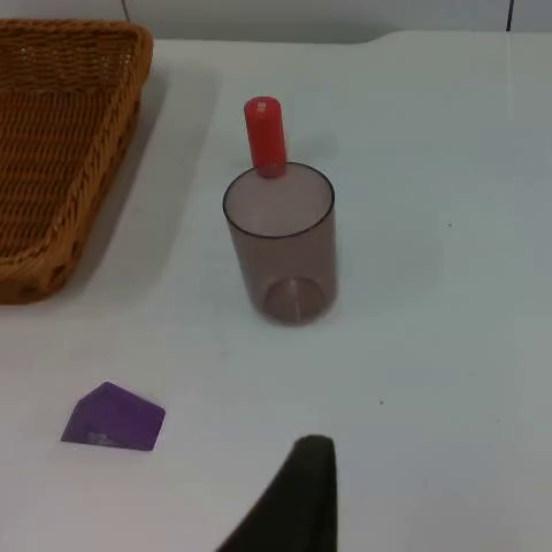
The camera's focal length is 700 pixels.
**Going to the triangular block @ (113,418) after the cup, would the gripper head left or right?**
Left.

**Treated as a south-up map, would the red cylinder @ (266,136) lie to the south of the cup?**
Yes.

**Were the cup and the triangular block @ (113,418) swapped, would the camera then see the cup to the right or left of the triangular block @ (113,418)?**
Left.

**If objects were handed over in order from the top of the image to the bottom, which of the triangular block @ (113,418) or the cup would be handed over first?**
The cup.

